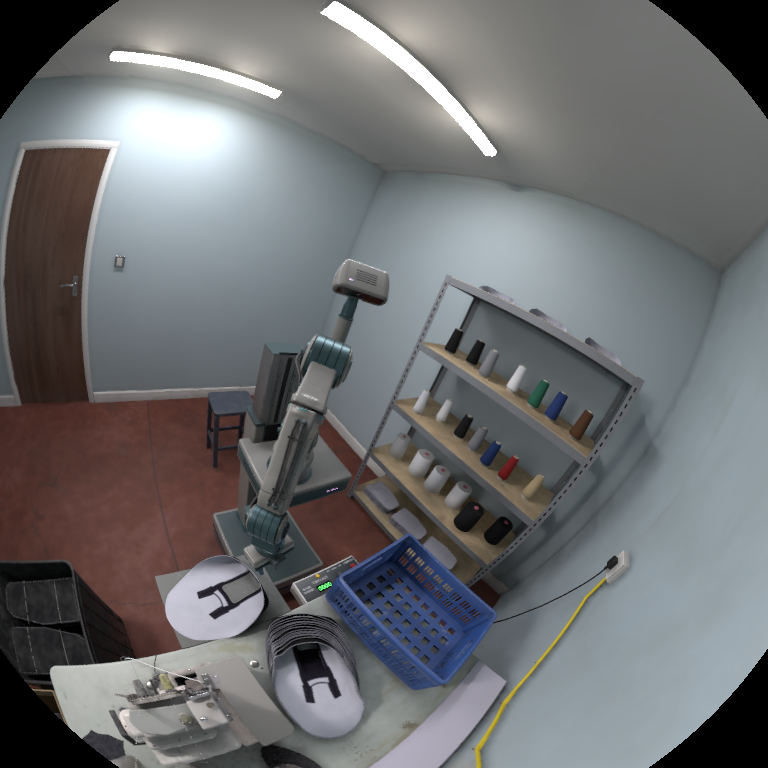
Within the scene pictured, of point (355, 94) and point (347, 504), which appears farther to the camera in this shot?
point (347, 504)

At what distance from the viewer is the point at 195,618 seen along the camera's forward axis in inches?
16.47

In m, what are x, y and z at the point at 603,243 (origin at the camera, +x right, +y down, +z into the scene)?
(1.251, -0.801, 1.114)

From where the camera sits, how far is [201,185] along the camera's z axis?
1354 mm

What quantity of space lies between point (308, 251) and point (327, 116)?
1.22 m

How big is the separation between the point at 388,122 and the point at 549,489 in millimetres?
2480

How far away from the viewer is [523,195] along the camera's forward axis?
1.40 m

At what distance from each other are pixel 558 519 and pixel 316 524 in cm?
156.2

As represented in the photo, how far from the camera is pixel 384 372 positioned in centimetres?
230.5

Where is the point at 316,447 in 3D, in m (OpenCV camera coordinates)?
(-0.270, 0.254, 1.084)

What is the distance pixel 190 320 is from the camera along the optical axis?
1880mm

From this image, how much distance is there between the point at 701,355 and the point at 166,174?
3.34 metres

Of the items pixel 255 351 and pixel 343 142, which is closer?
pixel 343 142

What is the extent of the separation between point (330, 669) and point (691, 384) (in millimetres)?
1776

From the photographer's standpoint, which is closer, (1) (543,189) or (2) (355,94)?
(2) (355,94)

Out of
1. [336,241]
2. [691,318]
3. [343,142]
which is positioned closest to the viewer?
[691,318]

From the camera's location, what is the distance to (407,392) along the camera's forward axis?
2.15 metres

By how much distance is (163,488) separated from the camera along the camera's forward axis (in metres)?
1.34

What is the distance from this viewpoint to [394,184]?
215.0cm

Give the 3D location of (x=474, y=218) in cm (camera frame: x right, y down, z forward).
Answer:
(63.7, -116.5, 167.3)

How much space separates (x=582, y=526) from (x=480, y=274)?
173.1cm

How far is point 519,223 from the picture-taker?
145.9cm

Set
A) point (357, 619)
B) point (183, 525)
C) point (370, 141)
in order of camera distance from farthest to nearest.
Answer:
1. point (370, 141)
2. point (183, 525)
3. point (357, 619)
